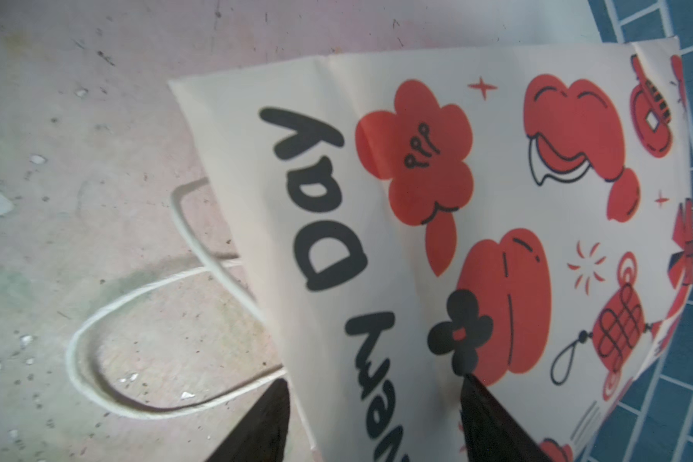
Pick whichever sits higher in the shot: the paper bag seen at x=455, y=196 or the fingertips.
The paper bag seen at x=455, y=196.
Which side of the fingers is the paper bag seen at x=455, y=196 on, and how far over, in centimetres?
3.3 centimetres to the right.
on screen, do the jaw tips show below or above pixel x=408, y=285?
Below.
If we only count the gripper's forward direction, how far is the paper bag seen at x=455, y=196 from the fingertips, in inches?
1.3 inches.
